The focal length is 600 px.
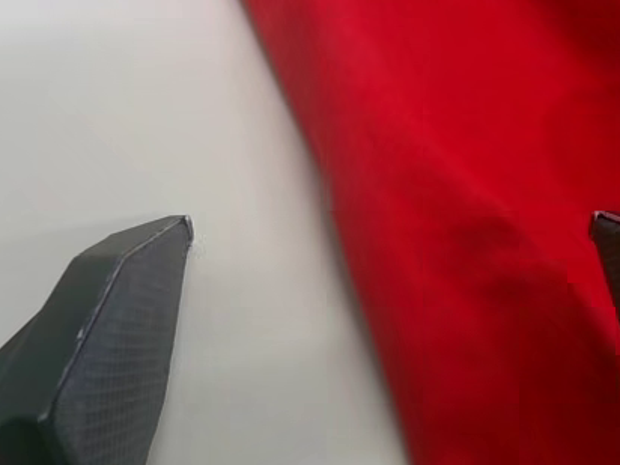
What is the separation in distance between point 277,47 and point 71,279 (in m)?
0.073

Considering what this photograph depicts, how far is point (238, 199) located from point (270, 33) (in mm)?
39

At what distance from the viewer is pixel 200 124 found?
120 mm

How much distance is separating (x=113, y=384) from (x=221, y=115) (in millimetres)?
67

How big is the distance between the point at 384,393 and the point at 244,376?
23 millimetres

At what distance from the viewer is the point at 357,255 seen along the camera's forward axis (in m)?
0.100

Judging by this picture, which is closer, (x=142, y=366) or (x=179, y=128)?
(x=142, y=366)

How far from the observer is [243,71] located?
12.9cm

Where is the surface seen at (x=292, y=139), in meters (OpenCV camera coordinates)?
(-0.003, -0.019, 0.120)

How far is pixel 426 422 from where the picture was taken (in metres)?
0.088

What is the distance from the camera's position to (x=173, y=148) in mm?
116

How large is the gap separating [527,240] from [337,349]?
38mm

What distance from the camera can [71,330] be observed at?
64 mm

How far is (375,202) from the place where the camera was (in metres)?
0.098

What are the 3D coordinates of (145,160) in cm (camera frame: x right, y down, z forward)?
(-3.1, -1.4, 11.3)

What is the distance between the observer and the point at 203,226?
0.358 ft

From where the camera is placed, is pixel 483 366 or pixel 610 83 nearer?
pixel 483 366

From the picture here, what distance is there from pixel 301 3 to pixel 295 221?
0.047m

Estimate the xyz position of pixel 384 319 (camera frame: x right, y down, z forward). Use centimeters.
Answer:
(1.2, 1.4, 9.5)

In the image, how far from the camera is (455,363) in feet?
0.297

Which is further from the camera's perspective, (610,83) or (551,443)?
(610,83)
